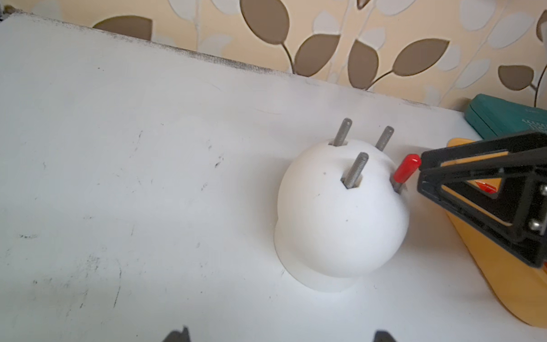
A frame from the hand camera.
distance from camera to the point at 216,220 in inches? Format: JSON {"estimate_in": 12}
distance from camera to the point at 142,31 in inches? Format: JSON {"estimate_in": 21}
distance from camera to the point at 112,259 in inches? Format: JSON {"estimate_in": 10}
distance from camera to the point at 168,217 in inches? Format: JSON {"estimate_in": 12}
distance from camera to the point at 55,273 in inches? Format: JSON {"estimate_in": 9}
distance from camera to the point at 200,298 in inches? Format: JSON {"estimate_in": 10}
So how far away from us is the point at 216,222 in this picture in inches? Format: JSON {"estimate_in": 12}
